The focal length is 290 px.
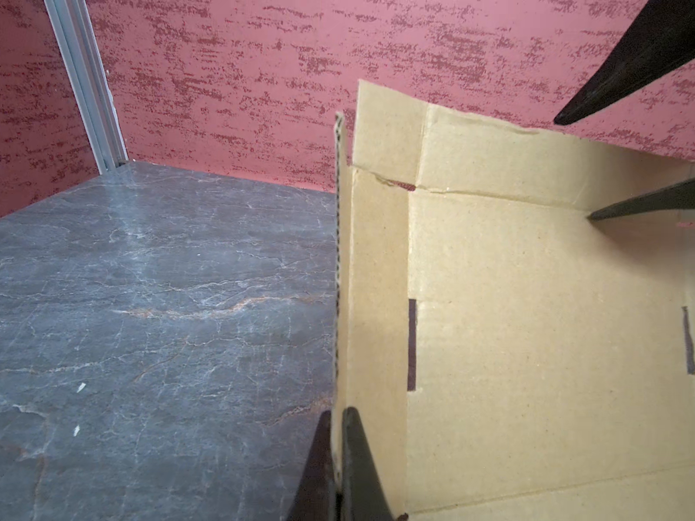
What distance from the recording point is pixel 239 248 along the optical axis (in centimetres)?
33.0

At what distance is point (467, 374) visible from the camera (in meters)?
0.142

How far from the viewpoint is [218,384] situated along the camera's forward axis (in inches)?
7.88

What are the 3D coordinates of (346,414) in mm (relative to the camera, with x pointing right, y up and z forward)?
(0, -44, 90)

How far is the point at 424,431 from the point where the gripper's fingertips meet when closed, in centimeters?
5.4

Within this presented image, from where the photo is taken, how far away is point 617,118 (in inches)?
16.63

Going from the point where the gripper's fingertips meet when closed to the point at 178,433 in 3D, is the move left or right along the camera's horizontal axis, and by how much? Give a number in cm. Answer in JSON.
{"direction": "left", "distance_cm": 9.7}

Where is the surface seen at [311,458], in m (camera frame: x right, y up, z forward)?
(-0.009, -0.047, 0.074)

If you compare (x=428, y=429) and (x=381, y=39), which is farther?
(x=381, y=39)

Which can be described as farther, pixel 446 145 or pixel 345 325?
pixel 446 145

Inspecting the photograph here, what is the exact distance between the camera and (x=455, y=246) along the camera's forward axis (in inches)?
5.67

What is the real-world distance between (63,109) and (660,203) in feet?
2.208

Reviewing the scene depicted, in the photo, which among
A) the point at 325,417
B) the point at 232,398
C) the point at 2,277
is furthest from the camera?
the point at 2,277

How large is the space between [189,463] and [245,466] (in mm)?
31

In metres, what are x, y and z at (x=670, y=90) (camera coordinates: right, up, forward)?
(0.425, 0.211, 0.400)

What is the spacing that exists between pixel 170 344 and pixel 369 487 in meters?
0.209

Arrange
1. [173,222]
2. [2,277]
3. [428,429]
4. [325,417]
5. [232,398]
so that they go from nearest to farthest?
1. [325,417]
2. [428,429]
3. [232,398]
4. [2,277]
5. [173,222]

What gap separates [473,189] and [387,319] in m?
0.077

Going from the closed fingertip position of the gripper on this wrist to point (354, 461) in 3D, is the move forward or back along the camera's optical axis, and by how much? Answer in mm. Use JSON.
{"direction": "back", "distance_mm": 22}

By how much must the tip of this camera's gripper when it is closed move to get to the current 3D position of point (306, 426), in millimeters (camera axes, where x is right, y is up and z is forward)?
(-23, -48, 92)

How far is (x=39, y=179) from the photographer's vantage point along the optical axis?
411 millimetres

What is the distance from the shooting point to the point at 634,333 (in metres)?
0.182

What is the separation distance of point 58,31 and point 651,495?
2.463 ft

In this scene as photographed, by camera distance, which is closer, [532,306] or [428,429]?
[428,429]

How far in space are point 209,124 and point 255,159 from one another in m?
0.088

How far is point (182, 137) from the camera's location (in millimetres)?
497

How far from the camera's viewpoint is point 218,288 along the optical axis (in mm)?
274
